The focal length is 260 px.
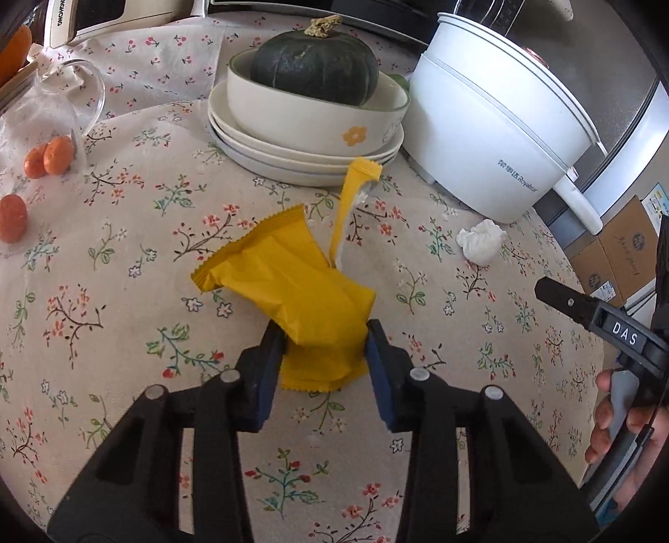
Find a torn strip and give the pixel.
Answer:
(349, 201)

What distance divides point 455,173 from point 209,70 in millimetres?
303

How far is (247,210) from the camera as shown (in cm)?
17.1

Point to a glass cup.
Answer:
(71, 100)

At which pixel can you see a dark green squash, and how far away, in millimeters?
(314, 63), 132 millimeters

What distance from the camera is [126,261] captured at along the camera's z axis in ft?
0.416

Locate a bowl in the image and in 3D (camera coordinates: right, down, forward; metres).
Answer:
[310, 121], at (-0.008, -0.087, 0.142)

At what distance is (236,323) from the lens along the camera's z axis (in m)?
0.132

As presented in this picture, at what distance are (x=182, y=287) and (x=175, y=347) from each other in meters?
0.036

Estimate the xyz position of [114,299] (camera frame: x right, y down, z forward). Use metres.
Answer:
(-0.123, 0.021, 0.113)

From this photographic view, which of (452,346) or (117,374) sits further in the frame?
(452,346)

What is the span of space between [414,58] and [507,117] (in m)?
0.260

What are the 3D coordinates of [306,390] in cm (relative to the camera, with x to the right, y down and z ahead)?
(-0.9, 6.7, 12.2)

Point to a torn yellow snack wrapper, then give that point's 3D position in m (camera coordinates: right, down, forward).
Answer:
[289,284], at (-0.014, 0.009, 0.106)

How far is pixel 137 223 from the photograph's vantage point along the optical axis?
14.1 cm

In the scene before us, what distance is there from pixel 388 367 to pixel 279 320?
1.82 inches

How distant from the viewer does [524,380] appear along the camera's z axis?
0.158 meters

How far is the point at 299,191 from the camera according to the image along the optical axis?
0.189m

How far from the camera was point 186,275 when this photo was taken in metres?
0.136

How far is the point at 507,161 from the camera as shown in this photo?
0.582ft

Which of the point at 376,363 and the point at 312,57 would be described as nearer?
the point at 376,363

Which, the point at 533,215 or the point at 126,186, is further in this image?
the point at 533,215
